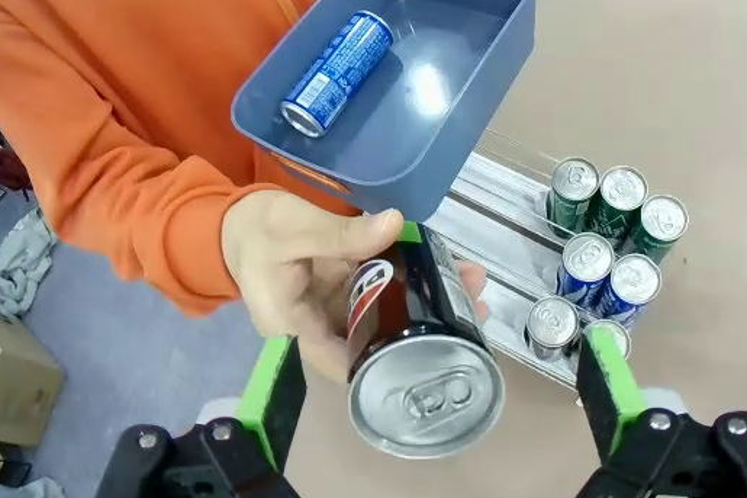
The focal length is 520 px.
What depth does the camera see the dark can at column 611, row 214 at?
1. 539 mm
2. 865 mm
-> 1
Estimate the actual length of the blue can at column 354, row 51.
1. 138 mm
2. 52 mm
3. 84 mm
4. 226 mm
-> 1
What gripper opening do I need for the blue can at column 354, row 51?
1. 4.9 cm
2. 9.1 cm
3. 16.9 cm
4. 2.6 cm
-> 1
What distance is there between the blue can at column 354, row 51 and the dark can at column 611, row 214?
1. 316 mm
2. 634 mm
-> 1
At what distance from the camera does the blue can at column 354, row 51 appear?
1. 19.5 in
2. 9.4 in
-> 1
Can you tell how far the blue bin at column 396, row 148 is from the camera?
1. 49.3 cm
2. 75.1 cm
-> 1
